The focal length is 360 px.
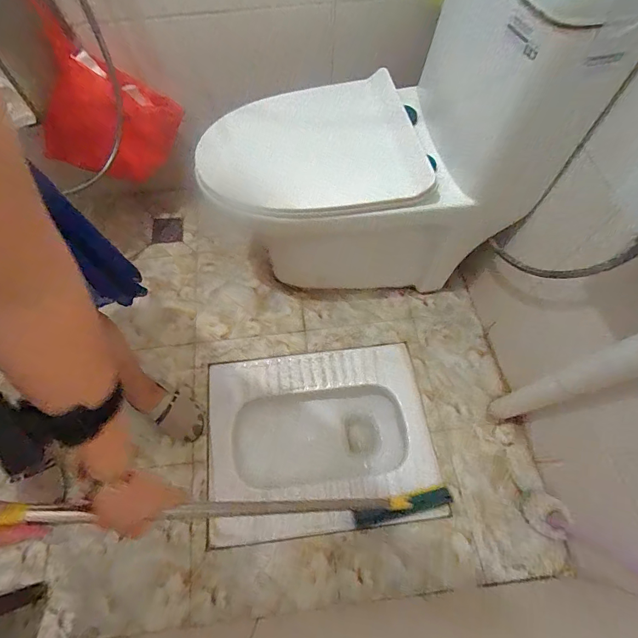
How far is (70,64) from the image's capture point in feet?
2.315

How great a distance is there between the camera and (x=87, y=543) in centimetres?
75.8

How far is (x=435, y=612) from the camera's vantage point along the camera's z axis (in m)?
0.706

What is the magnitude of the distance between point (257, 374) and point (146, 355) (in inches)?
11.55

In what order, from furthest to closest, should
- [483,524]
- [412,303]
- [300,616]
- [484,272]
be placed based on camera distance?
[412,303] → [484,272] → [483,524] → [300,616]

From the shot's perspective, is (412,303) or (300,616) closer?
(300,616)

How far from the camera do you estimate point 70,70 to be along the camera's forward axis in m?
0.714

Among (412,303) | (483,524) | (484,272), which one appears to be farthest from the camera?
(412,303)

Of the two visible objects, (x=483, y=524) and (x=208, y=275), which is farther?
(x=208, y=275)

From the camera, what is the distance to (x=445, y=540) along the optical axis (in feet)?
2.600

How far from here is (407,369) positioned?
95.5 centimetres

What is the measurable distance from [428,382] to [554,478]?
1.035 feet

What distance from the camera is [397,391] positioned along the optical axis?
3.063 feet

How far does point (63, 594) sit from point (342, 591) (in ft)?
1.869

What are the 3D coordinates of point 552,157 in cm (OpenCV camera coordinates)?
(41.8, -29.3, 65.5)

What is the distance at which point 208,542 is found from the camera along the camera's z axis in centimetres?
77.2

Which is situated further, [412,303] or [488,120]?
[412,303]

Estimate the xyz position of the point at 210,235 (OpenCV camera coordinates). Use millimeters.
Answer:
(-337, -258, 1087)

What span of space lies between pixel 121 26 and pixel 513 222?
3.118ft

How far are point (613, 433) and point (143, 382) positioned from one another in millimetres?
968

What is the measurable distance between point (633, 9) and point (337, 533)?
967 mm

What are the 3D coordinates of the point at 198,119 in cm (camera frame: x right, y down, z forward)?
(-36.0, -59.2, 103.2)

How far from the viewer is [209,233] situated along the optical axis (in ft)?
3.571
